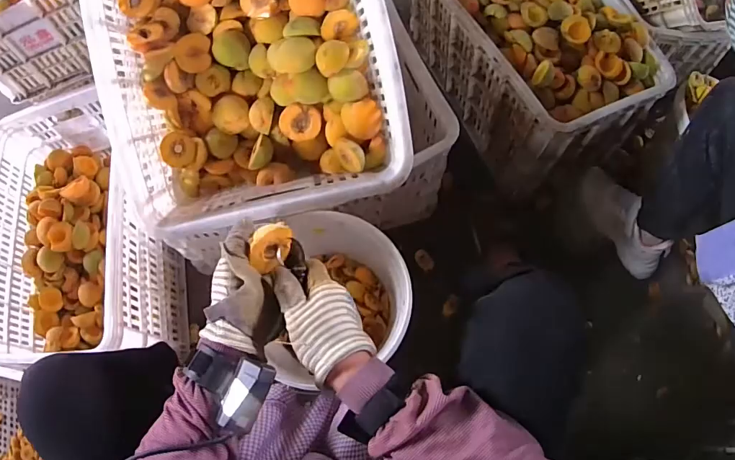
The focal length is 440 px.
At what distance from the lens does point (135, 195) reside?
493 mm

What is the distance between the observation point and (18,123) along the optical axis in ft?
2.287

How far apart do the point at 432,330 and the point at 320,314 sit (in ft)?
1.553

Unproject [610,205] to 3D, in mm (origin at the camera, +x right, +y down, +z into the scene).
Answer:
(515, -38, 823)

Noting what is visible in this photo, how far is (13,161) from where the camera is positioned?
0.719 m

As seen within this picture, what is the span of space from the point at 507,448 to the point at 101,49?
0.622 meters

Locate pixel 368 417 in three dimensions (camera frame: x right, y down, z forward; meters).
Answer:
(0.008, 0.169, 0.378)

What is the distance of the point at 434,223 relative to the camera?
2.864 ft

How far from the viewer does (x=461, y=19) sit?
707 millimetres

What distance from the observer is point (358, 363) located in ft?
1.288

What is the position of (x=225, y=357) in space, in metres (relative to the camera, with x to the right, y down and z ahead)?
(-0.131, 0.124, 0.396)

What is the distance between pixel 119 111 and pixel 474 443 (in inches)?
21.05

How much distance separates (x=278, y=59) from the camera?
0.567m

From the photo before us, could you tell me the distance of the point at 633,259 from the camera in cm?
78.4

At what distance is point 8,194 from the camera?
0.698 meters
